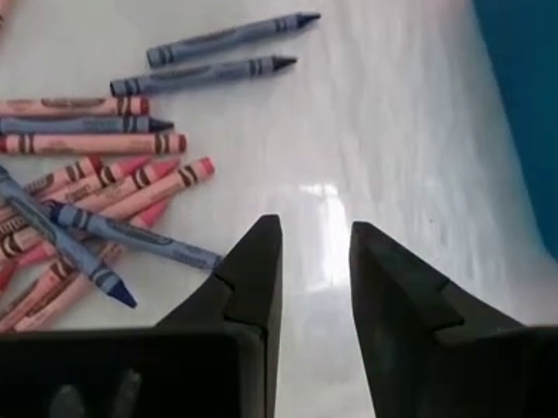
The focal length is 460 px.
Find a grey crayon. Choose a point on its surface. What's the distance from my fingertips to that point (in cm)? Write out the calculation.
Where the fingertips would meet: at (318, 242), depth: about 10.9 cm
Grey crayon: at (191, 47), depth: about 22.9 cm
Ahead = object depth - fingertip depth = 22.9 - 10.9 = 12.0 cm
Right of the fingertips: about -5.1 cm
Down from the fingertips: about -7.6 cm
Straight-line distance = sqrt(ahead^2 + right^2 + down^2) = sqrt(12.0^2 + (-5.1)^2 + (-7.6)^2) = 15.1 cm
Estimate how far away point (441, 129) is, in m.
0.235
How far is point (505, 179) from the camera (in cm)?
23.1
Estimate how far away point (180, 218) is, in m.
0.207
